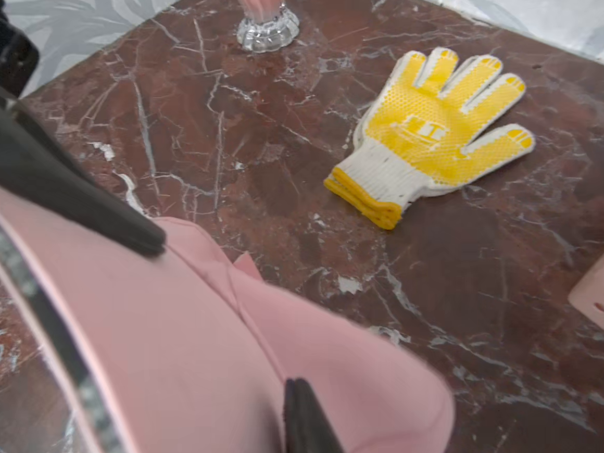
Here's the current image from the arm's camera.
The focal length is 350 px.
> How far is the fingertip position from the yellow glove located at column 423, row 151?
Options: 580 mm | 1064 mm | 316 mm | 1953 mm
316 mm
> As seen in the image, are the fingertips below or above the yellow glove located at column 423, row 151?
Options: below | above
below
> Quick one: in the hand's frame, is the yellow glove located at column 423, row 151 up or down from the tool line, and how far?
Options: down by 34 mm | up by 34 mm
down by 34 mm
